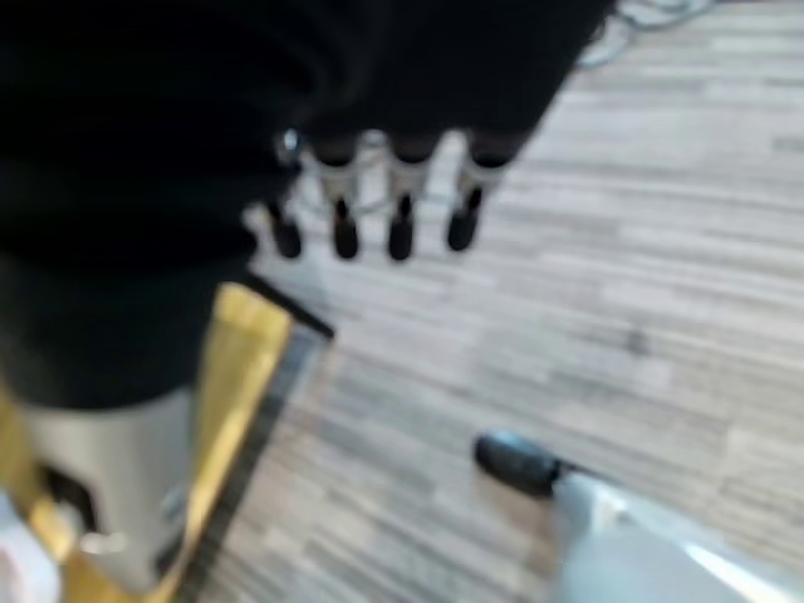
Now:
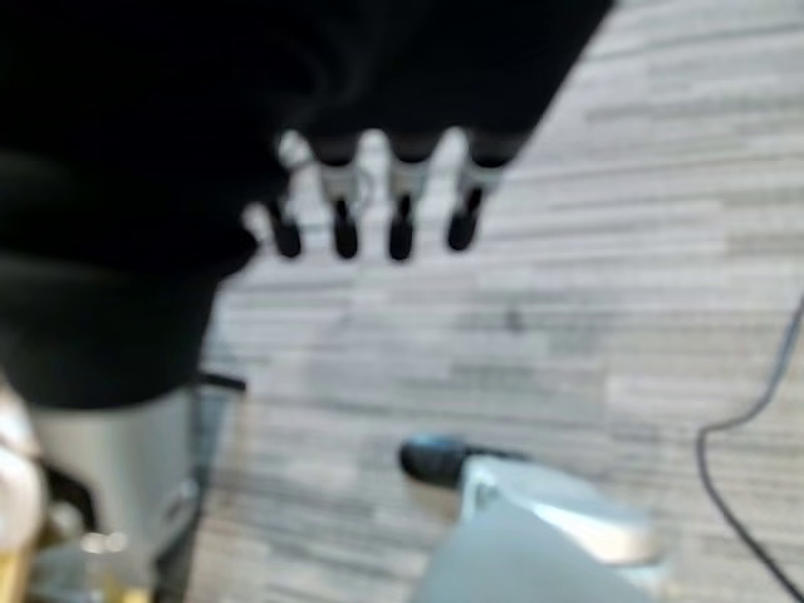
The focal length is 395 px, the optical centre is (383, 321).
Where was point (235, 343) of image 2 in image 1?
[332, 292]
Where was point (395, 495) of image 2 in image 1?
[461, 481]
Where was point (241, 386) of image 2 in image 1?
[330, 333]
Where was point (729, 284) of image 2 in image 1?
out of view
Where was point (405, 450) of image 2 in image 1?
[482, 441]
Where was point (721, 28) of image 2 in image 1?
out of view
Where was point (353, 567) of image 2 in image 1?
[403, 535]
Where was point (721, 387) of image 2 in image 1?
out of view
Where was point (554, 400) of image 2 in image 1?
[663, 436]
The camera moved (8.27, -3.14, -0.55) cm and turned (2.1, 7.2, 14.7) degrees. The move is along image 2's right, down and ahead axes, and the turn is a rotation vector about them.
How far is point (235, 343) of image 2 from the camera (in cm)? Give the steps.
Same point in image 1: (332, 292)
Lens distortion: small
Without the rotation = (332, 292) rotated by (-2.1, -7.2, -14.7) degrees = (277, 326)
Parallax in x = 277 - 235 = 42 px
Pixels from centre = 277 - 383 = -106 px
Depth = (focal length * move right - pixels from centre * move ahead) / parallax = (395 * 8.27 - (-106) * (-0.55)) / 42 = (3266.65 - 58.3) / 42 = 3208.35 / 42 = 76.4 cm
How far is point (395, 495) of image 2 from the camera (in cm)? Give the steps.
Same point in image 1: (461, 481)
Lens distortion: small
Without the rotation = (461, 481) rotated by (-2.1, -7.2, -14.7) degrees = (451, 475)
Parallax in x = 451 - 395 = 56 px
Pixels from centre = 451 - 383 = 68 px
Depth = (focal length * move right - pixels from centre * move ahead) / parallax = (395 * 8.27 - 68 * (-0.55)) / 56 = (3266.65 - (-37.4)) / 56 = 3304.05 / 56 = 59.0 cm
